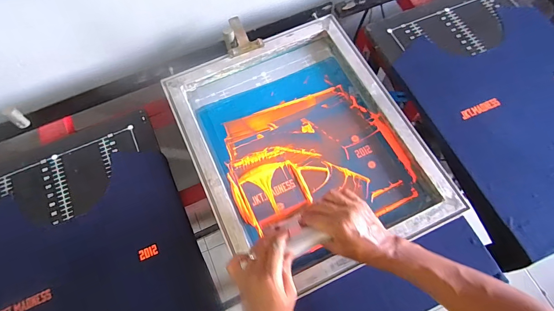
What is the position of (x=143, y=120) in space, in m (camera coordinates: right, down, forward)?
(-0.284, -0.074, 0.687)

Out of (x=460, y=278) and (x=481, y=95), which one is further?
(x=481, y=95)

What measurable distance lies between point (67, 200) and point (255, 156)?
1.226 feet

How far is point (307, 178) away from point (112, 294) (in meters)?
0.434

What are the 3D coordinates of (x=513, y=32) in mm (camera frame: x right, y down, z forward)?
(557, -289, 772)

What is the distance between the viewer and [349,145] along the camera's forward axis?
0.648 metres

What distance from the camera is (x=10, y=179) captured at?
63.7cm

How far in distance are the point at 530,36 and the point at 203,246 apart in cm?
86.4

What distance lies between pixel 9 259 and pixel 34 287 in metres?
0.067

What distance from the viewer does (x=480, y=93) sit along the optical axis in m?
0.787

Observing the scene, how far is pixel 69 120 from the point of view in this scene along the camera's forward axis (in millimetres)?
728

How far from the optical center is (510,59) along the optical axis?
778mm

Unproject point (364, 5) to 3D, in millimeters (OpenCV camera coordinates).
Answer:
(215, -368, 808)

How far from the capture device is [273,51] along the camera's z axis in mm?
727

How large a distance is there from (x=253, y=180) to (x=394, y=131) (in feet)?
0.964

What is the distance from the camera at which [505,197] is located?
1.923 ft

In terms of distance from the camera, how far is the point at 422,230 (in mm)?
551

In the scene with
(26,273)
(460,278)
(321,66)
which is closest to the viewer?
(460,278)

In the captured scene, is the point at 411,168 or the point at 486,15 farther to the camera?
the point at 486,15

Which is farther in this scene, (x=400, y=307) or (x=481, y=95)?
(x=481, y=95)

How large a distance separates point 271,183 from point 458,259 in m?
0.365

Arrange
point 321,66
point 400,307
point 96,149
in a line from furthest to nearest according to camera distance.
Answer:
point 321,66 > point 96,149 > point 400,307

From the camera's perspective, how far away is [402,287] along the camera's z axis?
1.676 ft
